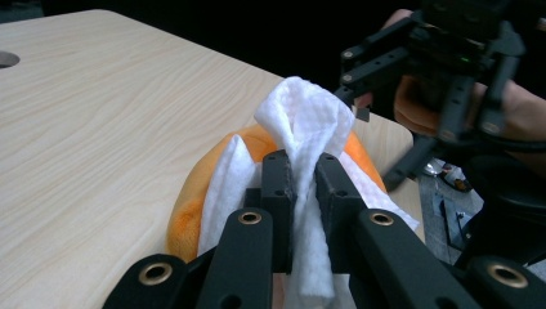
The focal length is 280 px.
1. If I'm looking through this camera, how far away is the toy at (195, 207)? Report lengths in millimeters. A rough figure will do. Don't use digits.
one hundred nine millimetres
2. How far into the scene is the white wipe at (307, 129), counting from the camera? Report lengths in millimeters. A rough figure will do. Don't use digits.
one hundred nine millimetres
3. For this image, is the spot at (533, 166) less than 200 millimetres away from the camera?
no
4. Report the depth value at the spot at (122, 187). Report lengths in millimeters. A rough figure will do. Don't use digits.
two hundred thirty-two millimetres
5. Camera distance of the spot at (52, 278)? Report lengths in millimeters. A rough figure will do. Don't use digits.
one hundred seventy millimetres
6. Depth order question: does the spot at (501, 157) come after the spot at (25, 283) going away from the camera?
yes
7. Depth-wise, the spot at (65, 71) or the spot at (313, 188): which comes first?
the spot at (313, 188)
